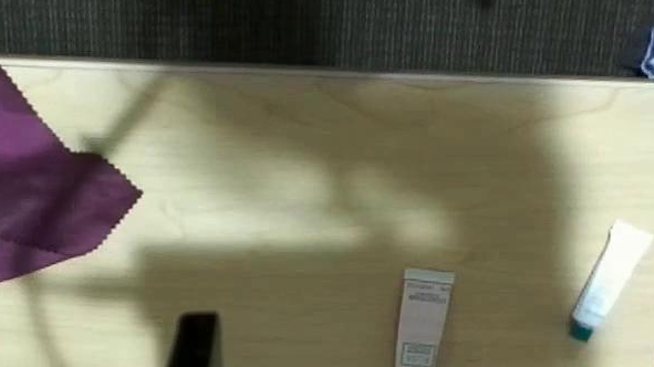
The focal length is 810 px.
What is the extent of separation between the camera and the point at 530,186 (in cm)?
44.9

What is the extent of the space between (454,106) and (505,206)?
0.204 ft

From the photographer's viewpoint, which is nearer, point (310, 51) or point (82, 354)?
point (82, 354)

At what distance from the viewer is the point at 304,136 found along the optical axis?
43.6cm

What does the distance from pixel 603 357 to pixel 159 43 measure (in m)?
0.854

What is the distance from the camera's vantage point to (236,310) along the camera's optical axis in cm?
45.4

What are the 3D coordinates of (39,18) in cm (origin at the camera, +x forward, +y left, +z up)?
(115.3, 40.5, 23.1)

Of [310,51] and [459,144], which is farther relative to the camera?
[310,51]

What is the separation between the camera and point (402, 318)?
1.499 ft

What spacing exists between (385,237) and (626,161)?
0.445 ft

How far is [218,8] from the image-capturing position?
1.157m

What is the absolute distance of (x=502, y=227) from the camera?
453 mm

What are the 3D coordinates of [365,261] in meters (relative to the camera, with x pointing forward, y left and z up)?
(0.452, -0.021, -0.044)

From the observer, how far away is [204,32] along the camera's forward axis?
3.823 feet

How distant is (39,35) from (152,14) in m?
0.164

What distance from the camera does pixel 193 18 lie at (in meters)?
1.159

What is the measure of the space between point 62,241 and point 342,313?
161 mm

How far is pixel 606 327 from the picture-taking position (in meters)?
0.469

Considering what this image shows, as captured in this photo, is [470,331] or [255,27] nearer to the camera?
[470,331]

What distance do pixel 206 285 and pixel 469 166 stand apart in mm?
159

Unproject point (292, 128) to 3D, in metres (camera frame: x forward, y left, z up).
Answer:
(0.435, 0.019, 0.029)
